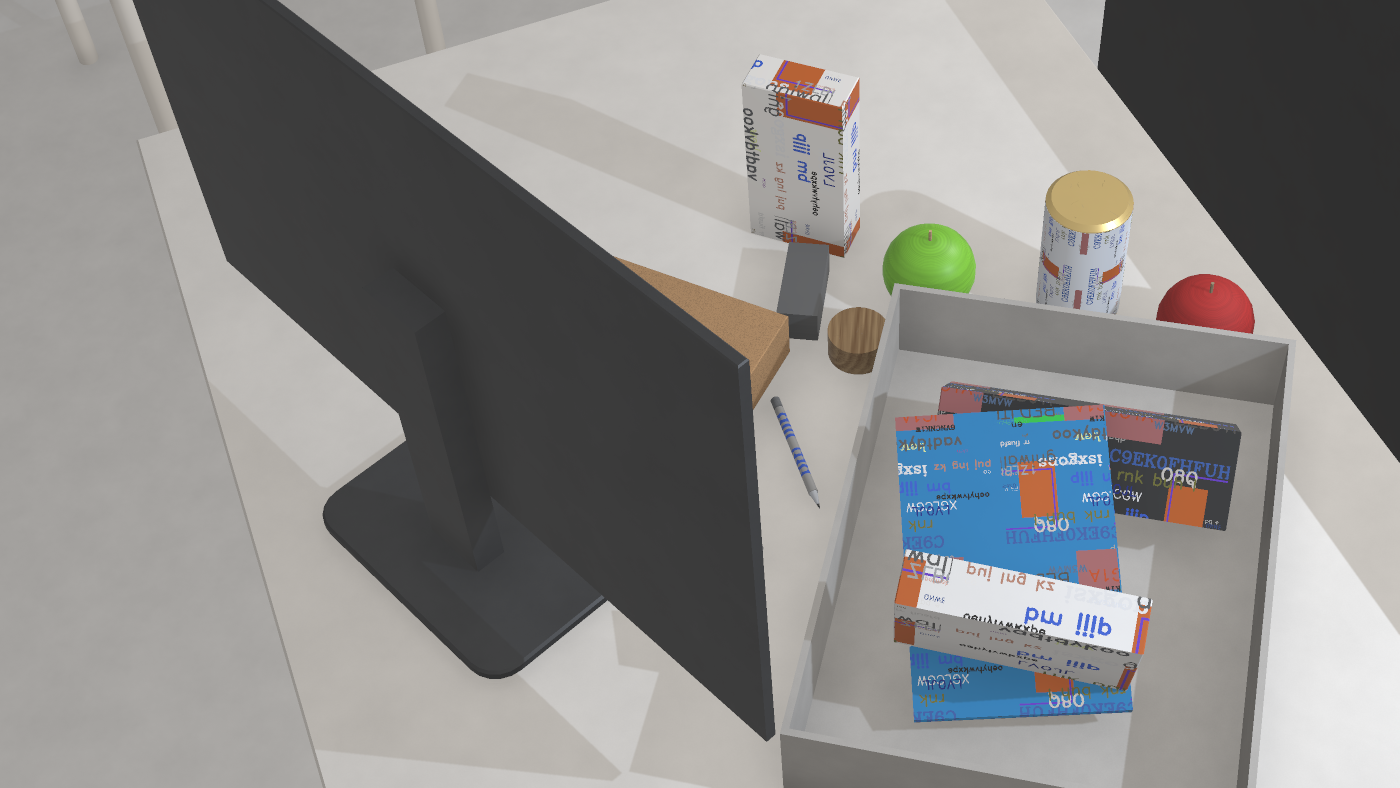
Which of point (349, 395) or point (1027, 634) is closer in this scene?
point (1027, 634)

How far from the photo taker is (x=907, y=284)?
62.40 inches

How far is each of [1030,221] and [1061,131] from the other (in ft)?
0.366

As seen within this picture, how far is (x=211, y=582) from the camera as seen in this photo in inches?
91.68

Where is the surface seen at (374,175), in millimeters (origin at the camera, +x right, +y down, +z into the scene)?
(-200, -134, 1244)

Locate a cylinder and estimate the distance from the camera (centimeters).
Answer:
[855, 339], 158.3 centimeters

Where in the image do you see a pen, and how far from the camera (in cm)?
(795, 449), 154.2 cm

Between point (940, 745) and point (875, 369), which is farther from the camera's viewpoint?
point (875, 369)

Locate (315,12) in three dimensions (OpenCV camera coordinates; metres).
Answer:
(-0.562, -0.557, 2.955)

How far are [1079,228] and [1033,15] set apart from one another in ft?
1.310

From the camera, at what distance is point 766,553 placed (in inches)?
58.75

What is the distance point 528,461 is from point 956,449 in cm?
30.4

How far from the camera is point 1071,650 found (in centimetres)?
130.0

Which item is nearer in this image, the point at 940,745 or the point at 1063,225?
the point at 940,745

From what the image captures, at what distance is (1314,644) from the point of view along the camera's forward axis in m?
1.414

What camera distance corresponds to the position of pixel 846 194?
162.2 centimetres

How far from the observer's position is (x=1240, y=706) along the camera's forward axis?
54.49 inches

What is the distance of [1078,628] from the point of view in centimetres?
128.2

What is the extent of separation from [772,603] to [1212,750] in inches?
12.69
